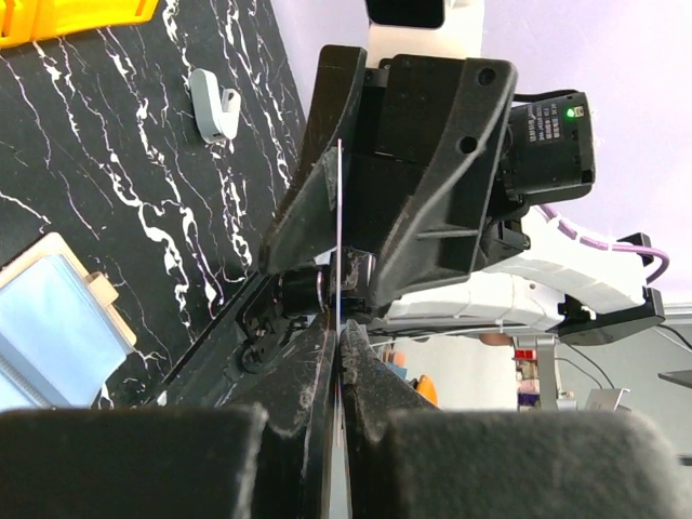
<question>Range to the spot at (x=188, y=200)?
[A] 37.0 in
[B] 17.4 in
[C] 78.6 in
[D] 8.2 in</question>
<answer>B</answer>
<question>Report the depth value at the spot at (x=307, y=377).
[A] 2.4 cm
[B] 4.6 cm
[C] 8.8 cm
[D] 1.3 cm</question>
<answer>C</answer>
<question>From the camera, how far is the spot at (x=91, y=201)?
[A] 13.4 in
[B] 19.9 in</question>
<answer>A</answer>
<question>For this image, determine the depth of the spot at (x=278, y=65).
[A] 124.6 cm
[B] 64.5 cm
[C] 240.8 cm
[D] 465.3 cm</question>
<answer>B</answer>
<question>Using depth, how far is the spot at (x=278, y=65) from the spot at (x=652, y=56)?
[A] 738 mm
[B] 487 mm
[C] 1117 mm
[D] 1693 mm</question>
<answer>B</answer>
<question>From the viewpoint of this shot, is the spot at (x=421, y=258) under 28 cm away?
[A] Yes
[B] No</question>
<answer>A</answer>
